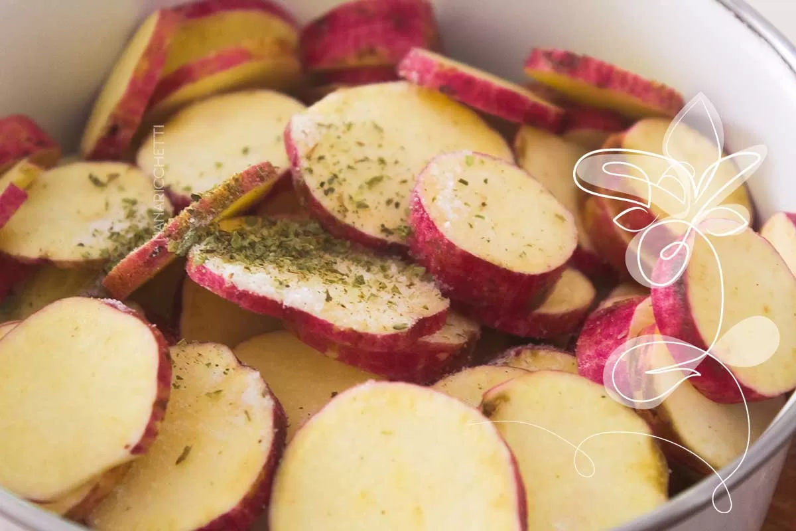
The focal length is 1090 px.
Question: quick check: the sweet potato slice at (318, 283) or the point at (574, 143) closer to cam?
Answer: Going with the sweet potato slice at (318, 283).

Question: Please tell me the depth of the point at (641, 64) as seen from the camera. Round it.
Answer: Depth: 0.32 m.

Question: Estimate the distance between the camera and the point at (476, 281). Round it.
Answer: It's about 0.27 m away.

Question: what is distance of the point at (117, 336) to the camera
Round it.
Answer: Around 0.25 m.

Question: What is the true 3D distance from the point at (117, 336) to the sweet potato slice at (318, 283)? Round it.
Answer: Looks like 0.05 m.

